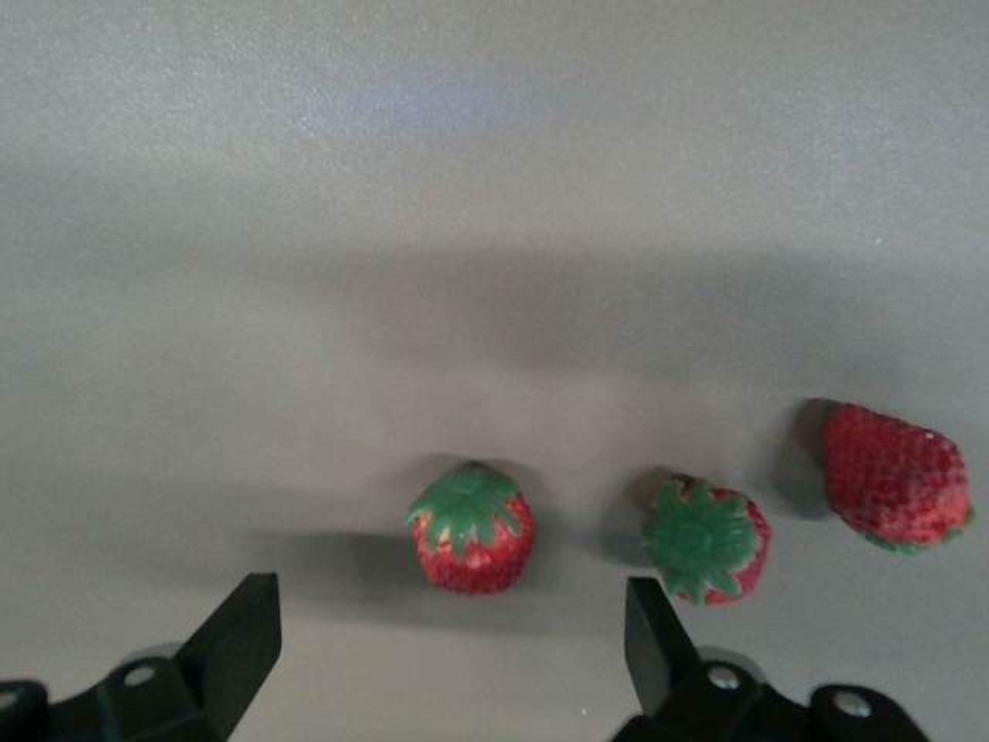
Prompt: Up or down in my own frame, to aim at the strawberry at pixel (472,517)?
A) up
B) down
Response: A

